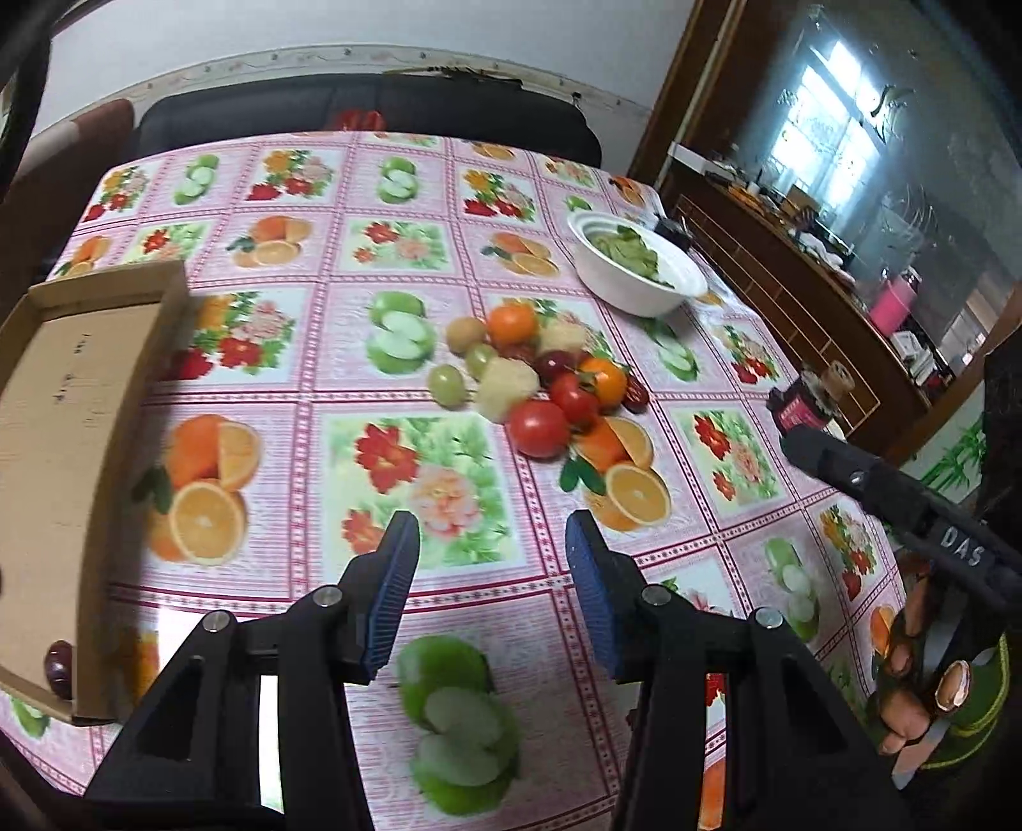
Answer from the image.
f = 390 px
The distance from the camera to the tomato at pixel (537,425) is 21.5 cm.
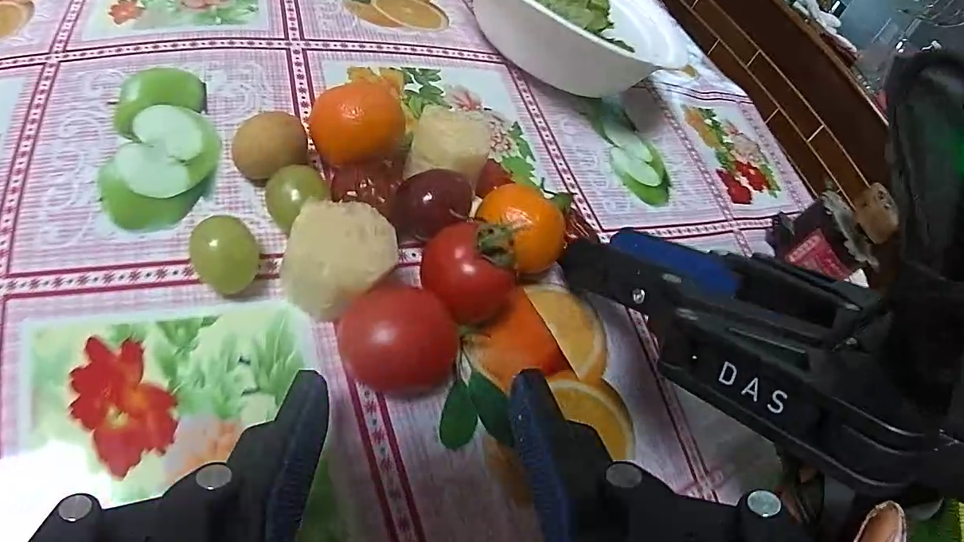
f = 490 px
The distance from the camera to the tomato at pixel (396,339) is 13.3 cm.
